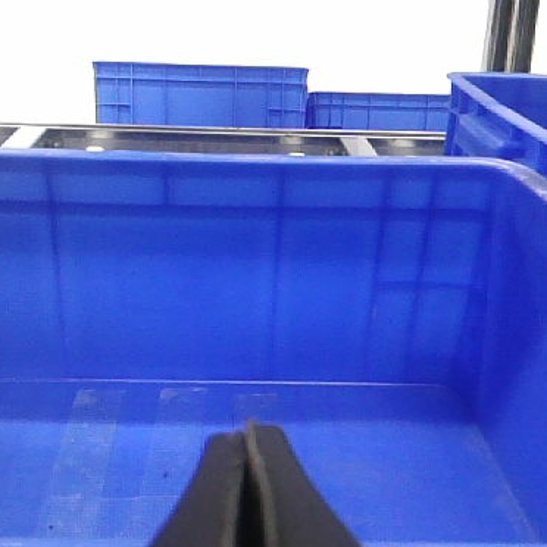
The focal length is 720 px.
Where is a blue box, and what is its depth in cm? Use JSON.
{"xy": [137, 93], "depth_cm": 113.1}
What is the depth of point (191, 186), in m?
0.410
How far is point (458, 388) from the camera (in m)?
0.461
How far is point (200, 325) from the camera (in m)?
0.450
